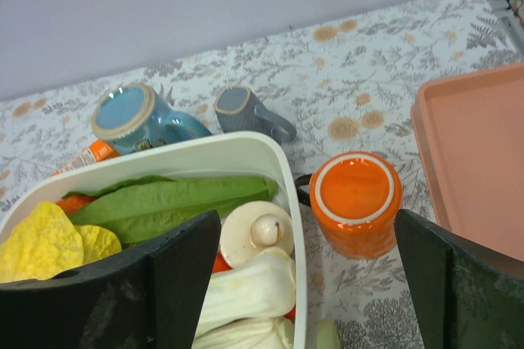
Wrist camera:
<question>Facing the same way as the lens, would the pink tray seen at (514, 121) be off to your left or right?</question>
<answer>right</answer>
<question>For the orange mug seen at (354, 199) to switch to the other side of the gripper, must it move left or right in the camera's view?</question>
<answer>left</answer>
